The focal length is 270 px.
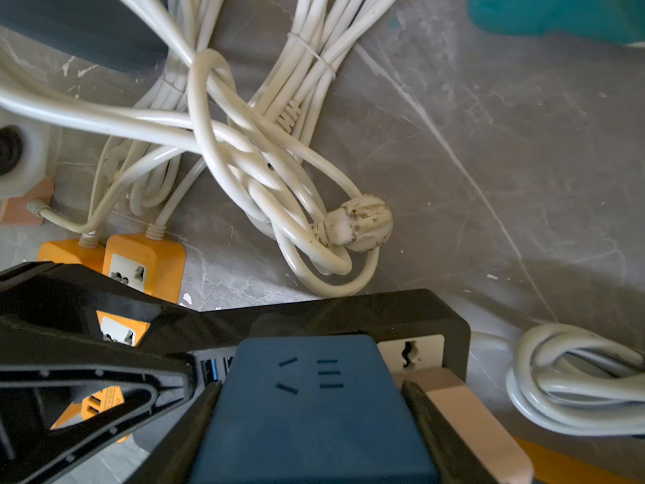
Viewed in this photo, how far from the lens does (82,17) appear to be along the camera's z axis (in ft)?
0.492

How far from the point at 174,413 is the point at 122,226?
185 mm

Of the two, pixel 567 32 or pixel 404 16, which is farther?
pixel 404 16

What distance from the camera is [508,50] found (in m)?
0.176

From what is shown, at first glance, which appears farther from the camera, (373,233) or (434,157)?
(434,157)

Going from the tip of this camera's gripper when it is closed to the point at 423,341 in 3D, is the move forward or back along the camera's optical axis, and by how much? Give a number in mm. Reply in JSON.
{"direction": "forward", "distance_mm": 19}

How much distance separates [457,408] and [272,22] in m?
0.239

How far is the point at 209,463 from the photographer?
60 mm

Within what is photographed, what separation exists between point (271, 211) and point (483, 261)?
0.142 metres

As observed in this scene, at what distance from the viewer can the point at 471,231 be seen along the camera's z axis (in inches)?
7.29

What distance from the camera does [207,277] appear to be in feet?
0.737

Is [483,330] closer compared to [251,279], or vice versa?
[483,330]

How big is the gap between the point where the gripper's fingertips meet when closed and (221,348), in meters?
0.041

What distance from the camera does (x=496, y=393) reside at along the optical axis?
189 mm

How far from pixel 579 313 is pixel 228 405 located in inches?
8.33

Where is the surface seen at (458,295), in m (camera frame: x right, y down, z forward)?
(0.091, 0.034, 0.189)

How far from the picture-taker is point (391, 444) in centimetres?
6.4

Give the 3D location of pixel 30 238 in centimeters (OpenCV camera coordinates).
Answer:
(-29.7, -0.4, 25.8)

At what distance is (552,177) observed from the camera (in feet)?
0.578

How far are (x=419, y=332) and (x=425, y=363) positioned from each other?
1.3 cm

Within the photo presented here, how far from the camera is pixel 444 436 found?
0.235ft

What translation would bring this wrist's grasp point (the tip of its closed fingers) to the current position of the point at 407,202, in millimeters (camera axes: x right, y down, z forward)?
(63, -76, 96)

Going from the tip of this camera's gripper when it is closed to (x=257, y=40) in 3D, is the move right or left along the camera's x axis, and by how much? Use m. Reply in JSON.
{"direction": "left", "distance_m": 0.043}

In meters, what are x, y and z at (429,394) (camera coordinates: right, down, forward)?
(0.039, 0.053, 0.103)

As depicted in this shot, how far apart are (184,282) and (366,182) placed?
17.1 centimetres
